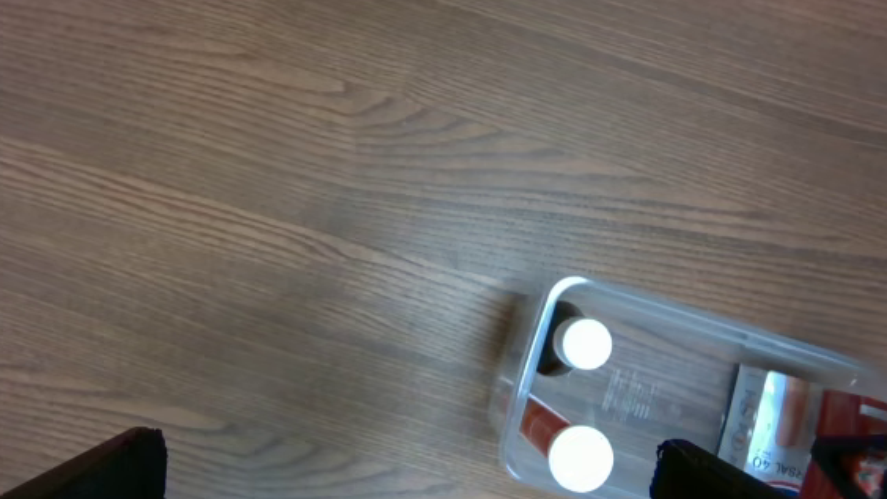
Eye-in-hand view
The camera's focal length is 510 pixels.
Q1. need width of the white cap seen at (582, 457)
a) 1.6 centimeters b) 0.8 centimeters c) 0.4 centimeters d) 3.3 centimeters
A1. d) 3.3 centimeters

Q2. Which one is deeper in the image, the white cap seen at (582, 457) or the container?
a) the container b) the white cap
A2. a) the container

